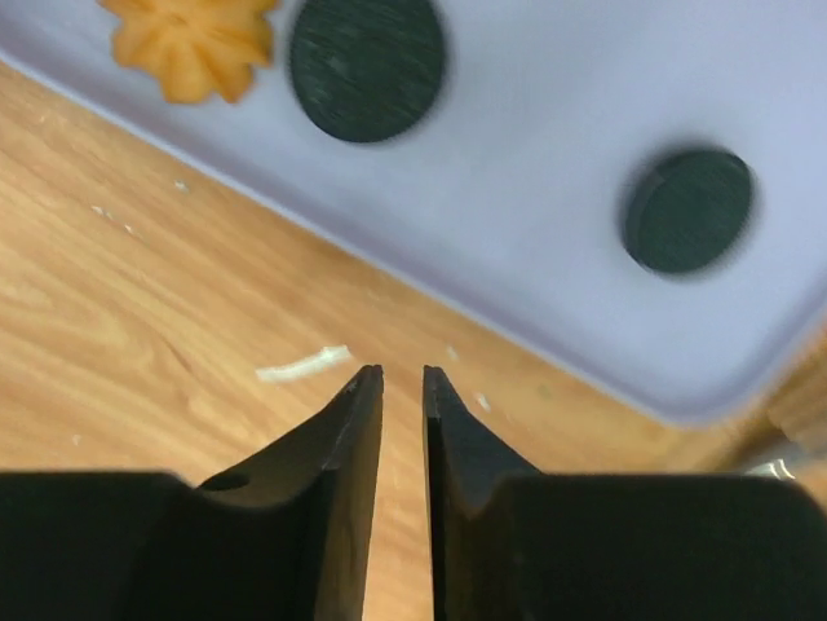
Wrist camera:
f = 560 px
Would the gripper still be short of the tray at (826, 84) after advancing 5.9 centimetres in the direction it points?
Yes.
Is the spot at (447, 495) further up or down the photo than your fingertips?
The spot at (447, 495) is further down in the photo.
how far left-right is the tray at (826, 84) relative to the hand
About 148 millimetres to the right.
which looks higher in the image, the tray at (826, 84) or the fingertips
In the image, the tray at (826, 84) appears higher than the fingertips.
